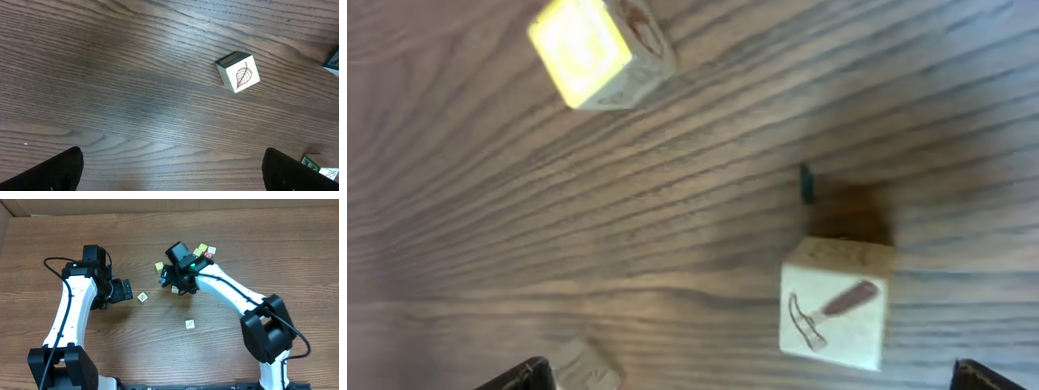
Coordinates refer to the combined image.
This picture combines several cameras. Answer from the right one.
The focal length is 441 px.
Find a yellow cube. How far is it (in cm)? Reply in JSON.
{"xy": [596, 39], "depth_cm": 13.7}
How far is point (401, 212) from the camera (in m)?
0.240
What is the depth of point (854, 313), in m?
0.125
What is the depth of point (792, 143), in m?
0.151
